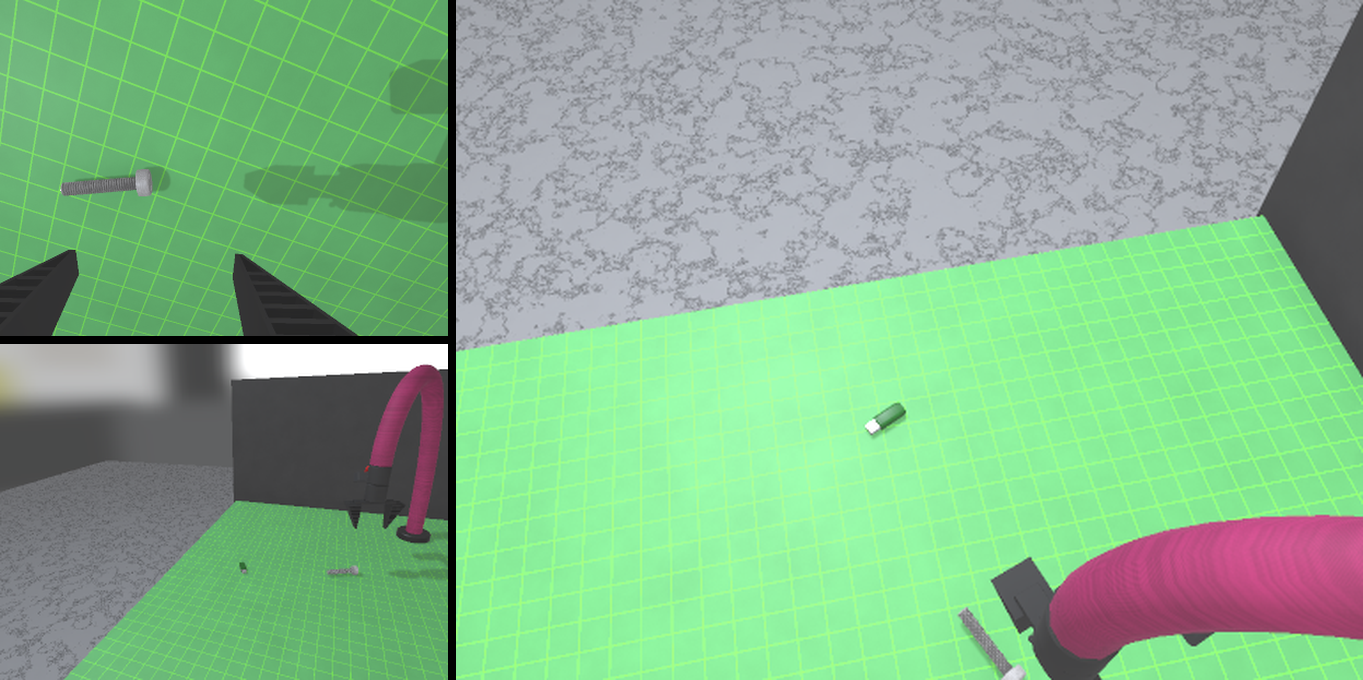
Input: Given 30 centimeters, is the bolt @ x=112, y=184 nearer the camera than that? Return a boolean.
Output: true
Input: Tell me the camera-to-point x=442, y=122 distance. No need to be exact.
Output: 24 centimeters
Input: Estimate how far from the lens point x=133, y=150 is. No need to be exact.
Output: 21 centimeters
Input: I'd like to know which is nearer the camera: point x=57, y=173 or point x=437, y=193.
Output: point x=57, y=173
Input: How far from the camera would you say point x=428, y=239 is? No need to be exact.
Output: 28 centimeters
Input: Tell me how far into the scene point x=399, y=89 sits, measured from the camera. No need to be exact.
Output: 23 centimeters
